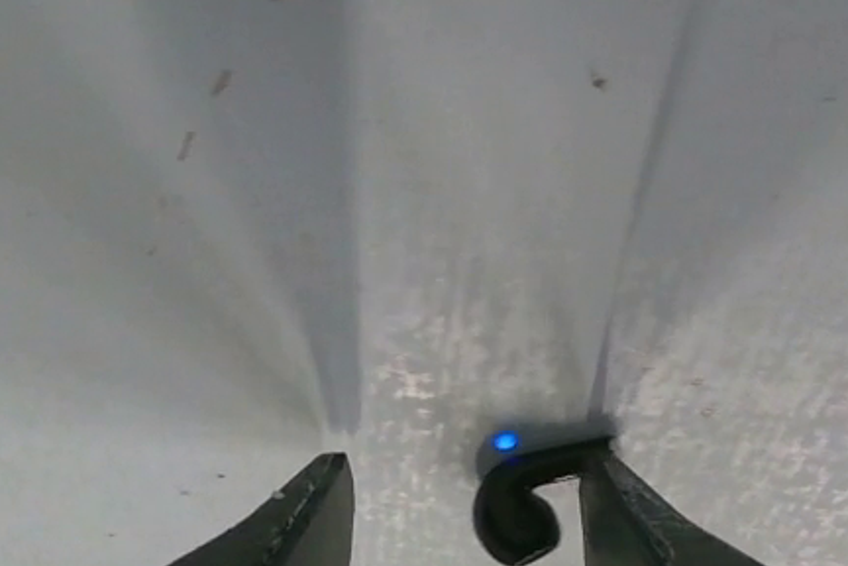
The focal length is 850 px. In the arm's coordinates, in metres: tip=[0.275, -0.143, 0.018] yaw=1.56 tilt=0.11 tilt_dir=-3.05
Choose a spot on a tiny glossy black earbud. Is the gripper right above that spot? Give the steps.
Tiny glossy black earbud: pixel (532, 454)
Going straight down, the gripper lands at: (464, 442)
Gap right in the image ≈ 0.012 m
Gap up in the image ≈ -0.004 m
Image right, in the arm's axes = (cos(yaw), sin(yaw)) = (cos(1.56), sin(1.56)) = (0.011, 1.000)
Image up, in the arm's axes = (-sin(yaw), cos(yaw)) = (-1.000, 0.011)
Move = gap right × image right + gap up × image up = 0.012 × (0.011, 1.000) + (-0.004) × (-1.000, 0.011) = (0.004, 0.012) m
Goal = tip + move = (0.275, -0.143) + (0.004, 0.012) = (0.279, -0.131) m
Length of the move = √(0.004² + 0.012²) = 0.013 m
Lined up (within 0.02 m)? 0.013 < 0.02, so yes
